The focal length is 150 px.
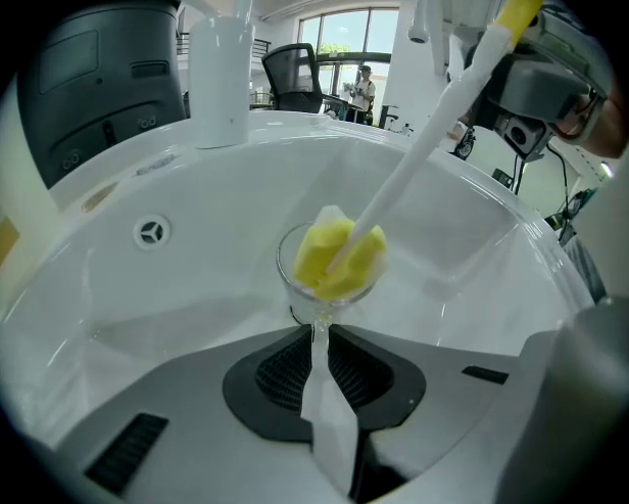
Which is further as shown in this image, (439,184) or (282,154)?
(439,184)

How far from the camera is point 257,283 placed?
18.5cm

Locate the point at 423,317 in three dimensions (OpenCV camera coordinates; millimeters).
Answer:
(151, 91, 179)

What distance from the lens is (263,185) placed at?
14.5 centimetres

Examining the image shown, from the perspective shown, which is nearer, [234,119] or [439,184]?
[234,119]

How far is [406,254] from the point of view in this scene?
23.7 cm

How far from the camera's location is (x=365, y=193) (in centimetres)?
24.4

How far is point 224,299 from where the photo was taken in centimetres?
15.6

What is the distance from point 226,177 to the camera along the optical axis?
0.113 m

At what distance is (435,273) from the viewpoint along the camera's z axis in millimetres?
217

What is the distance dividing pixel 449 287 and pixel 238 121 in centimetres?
34.5

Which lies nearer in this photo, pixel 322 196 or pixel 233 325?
pixel 233 325

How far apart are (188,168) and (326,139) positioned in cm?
17.2

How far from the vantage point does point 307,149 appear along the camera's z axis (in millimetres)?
167

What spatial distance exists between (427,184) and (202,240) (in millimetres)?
286

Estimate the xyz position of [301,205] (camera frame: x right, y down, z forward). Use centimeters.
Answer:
(-1.7, -6.0, 19.8)

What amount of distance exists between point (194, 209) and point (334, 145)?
7.79 inches
